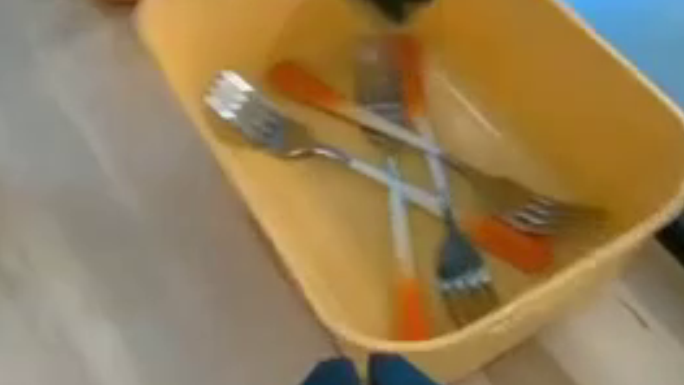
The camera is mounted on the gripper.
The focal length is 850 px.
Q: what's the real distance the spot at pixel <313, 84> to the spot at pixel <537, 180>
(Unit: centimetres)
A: Best guess: 11.6 centimetres.
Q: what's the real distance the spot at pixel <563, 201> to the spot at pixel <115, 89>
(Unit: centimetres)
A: Best guess: 22.7 centimetres.
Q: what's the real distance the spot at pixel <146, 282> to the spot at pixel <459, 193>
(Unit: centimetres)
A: Best guess: 14.4 centimetres.
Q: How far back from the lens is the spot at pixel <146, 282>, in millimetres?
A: That's 368 millimetres.
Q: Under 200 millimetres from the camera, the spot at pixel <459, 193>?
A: No.
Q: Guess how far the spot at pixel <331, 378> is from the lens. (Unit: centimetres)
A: It's 9.5 centimetres away.
